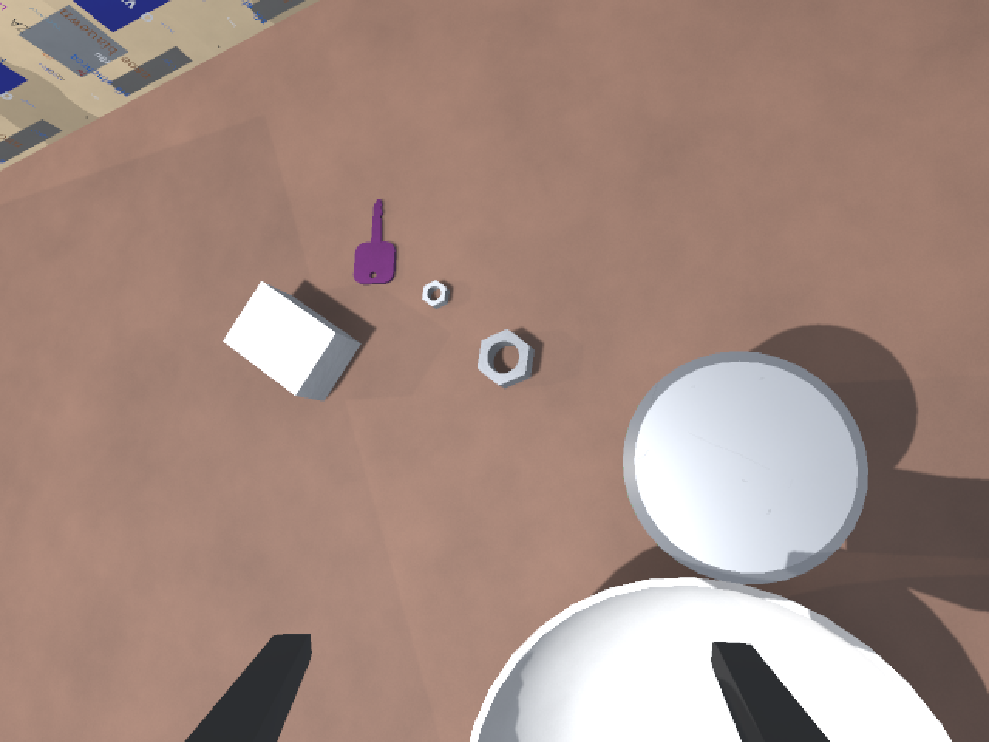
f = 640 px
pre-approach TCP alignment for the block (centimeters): 12 to the left, 3 up
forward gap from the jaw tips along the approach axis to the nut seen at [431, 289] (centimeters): 23
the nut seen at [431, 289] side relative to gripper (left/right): left
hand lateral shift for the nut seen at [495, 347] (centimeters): 1 to the left
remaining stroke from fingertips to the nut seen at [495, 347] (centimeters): 20
